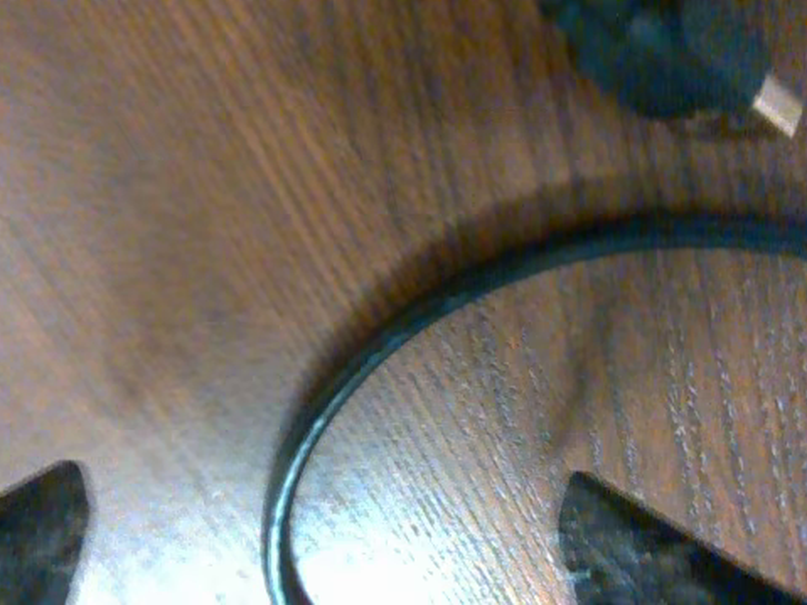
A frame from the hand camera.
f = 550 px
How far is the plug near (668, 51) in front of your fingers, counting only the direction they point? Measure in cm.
Approx. 1.2 cm.
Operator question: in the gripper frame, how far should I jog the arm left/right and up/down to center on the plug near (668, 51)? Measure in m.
The alignment correction needed for the plug near (668, 51) in the tool frame is 0.047 m to the right and 0.070 m up.
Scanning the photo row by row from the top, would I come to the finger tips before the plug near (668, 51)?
No.
